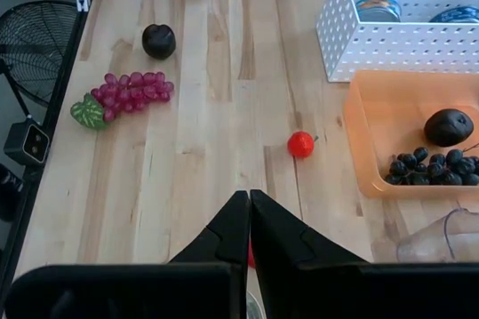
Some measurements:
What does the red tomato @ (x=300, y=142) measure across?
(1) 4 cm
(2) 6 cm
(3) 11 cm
1
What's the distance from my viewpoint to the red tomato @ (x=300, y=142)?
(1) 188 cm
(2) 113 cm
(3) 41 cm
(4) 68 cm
3
